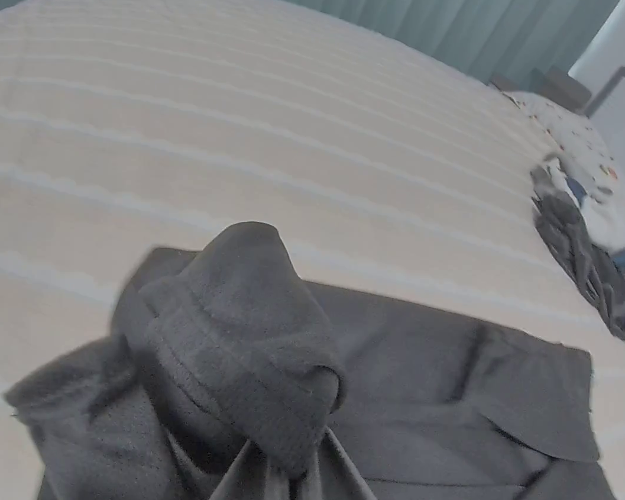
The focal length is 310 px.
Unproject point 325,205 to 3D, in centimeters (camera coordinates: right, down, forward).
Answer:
(1.2, -4.0, 27.6)

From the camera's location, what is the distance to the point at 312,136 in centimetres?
34.3

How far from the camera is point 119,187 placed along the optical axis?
21.3 cm

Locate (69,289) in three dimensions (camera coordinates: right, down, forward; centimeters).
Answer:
(-14.9, 2.3, 15.5)

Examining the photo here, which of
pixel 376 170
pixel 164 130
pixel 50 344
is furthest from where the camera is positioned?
pixel 376 170

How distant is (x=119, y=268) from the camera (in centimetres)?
17.6

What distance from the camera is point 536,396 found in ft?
0.685

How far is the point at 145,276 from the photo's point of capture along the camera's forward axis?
0.581 ft

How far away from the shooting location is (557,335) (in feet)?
0.947

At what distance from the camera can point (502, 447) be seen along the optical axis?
0.582 ft

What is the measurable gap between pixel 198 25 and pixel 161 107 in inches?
14.02

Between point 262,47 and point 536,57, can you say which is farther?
point 536,57

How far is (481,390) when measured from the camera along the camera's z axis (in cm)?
20.0

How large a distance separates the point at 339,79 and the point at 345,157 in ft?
0.819

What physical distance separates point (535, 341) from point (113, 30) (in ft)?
2.398

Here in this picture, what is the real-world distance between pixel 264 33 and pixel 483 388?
0.702 m

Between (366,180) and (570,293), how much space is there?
33.0 centimetres

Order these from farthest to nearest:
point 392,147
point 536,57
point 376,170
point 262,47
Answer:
1. point 536,57
2. point 262,47
3. point 392,147
4. point 376,170

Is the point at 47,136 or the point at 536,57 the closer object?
the point at 47,136

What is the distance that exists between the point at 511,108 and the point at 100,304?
4.224ft

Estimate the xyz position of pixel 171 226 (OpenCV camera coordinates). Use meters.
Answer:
(-0.101, -0.018, 0.208)

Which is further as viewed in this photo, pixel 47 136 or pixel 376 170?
pixel 376 170

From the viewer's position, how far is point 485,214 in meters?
0.379
